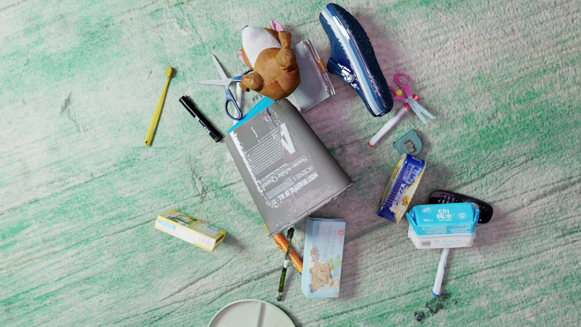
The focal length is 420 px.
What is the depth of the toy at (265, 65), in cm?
83.9
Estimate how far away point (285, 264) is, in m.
0.925
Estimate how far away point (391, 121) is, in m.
0.893
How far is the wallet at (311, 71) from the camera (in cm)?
88.8
